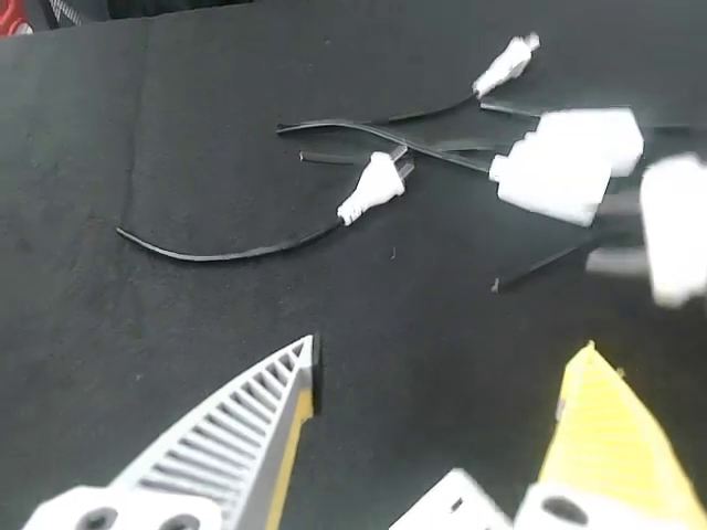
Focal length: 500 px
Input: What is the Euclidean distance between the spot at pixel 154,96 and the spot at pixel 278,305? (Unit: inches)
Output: 7.2 in
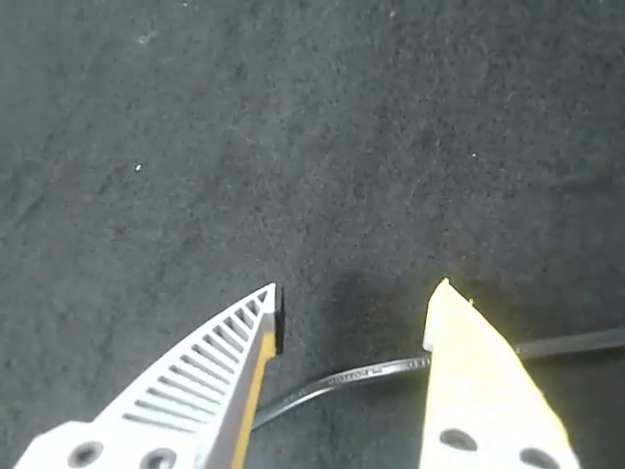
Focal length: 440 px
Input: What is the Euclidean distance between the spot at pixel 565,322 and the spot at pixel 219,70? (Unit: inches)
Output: 5.6 in
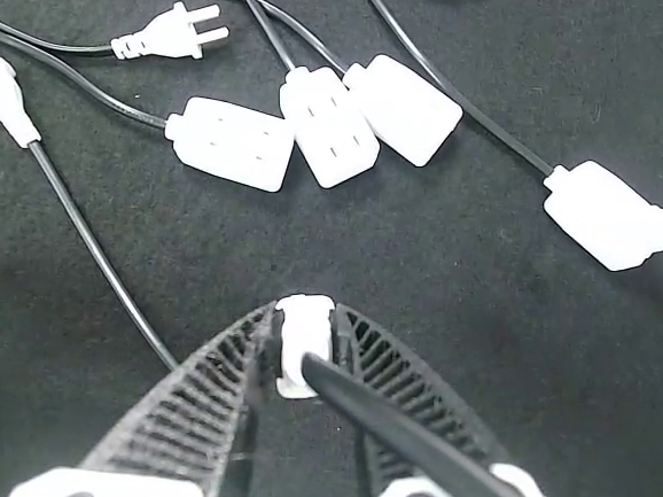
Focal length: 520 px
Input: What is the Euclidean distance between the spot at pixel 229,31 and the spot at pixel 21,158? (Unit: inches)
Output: 4.6 in
